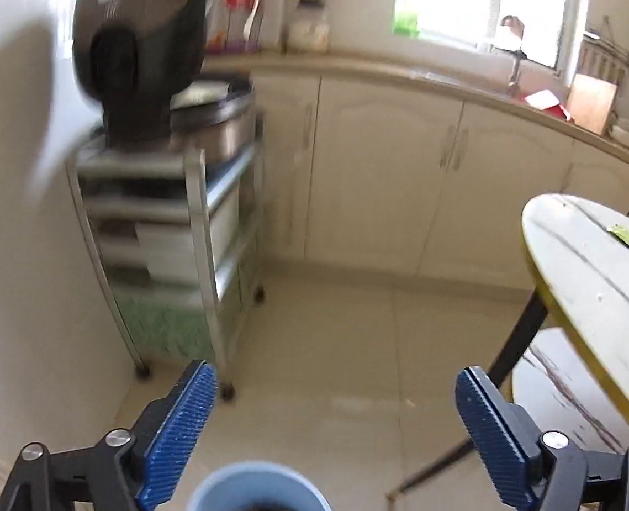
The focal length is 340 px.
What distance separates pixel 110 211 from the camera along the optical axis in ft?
2.26

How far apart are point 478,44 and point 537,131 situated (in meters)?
0.66

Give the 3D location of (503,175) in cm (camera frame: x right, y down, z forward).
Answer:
(64.9, -28.3, 105.2)

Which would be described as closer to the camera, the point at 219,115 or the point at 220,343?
the point at 219,115

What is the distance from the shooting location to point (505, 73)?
1.27 meters

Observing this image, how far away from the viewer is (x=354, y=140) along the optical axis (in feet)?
3.50

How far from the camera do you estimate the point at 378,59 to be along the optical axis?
134.9cm

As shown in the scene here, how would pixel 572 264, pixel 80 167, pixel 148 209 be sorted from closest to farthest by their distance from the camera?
1. pixel 572 264
2. pixel 80 167
3. pixel 148 209

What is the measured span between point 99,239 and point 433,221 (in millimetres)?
1064

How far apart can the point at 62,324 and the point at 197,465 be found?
0.48m

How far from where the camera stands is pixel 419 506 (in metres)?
0.68

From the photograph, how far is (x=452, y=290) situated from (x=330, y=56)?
108.3cm

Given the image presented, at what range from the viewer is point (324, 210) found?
122.9 centimetres

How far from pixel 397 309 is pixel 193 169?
0.91m

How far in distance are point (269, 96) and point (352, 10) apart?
2.290 ft

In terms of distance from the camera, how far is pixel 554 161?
980mm

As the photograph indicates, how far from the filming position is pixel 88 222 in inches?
25.65

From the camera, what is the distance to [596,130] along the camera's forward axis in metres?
0.94

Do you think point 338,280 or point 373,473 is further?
point 338,280

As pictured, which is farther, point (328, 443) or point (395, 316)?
point (395, 316)

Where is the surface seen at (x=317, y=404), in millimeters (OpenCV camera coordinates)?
(5, 423, 927)

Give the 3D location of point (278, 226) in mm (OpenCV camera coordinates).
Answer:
(-136, -107, 1288)

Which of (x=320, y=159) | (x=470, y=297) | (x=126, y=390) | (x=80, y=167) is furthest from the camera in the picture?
(x=470, y=297)
